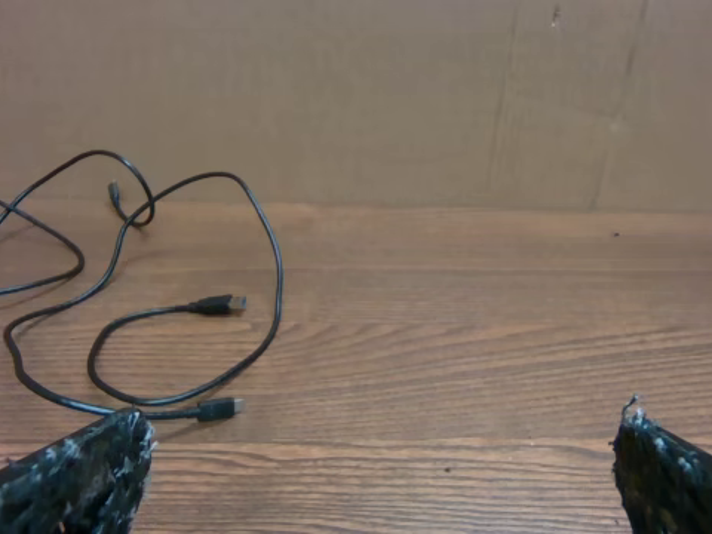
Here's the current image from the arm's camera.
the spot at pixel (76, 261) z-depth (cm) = 49
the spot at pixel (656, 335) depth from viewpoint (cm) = 39
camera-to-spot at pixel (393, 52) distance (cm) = 54
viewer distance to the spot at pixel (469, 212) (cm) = 61
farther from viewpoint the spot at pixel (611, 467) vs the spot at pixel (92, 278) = spot at pixel (92, 278)
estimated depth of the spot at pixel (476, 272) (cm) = 48
